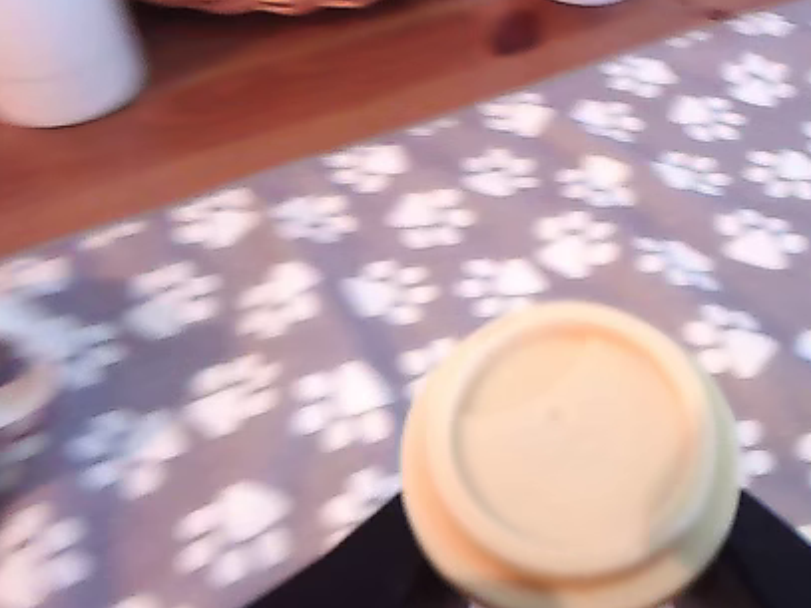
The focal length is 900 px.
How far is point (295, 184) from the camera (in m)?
0.36
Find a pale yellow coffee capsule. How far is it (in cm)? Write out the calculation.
Pixel: (568, 459)
Opposite edges: (446, 578), (692, 357)
Apparent size = √((692 − 446)² + (578 − 357)²) = 331 px
Physical size ≈ 3.1 cm
Distance = focal length × physical size / apparent size = 900 × 3.1 / 331 = 8.4 cm
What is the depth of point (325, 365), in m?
0.30
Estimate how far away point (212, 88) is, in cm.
41.3
